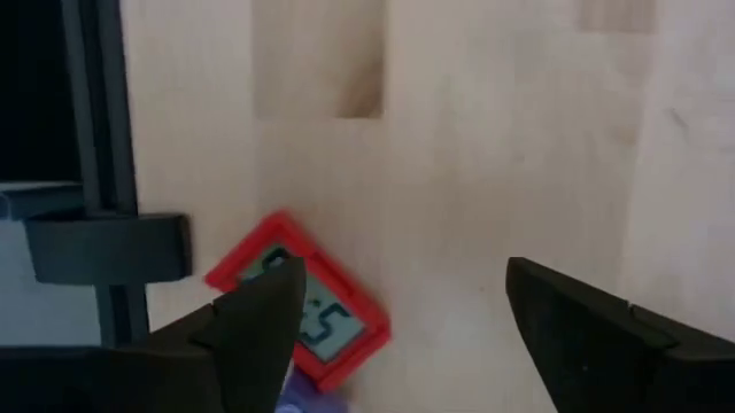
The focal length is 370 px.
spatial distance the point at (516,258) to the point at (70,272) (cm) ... 15.9
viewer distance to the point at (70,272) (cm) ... 14.0
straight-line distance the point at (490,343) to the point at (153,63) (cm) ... 16.8
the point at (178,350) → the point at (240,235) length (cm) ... 9.1
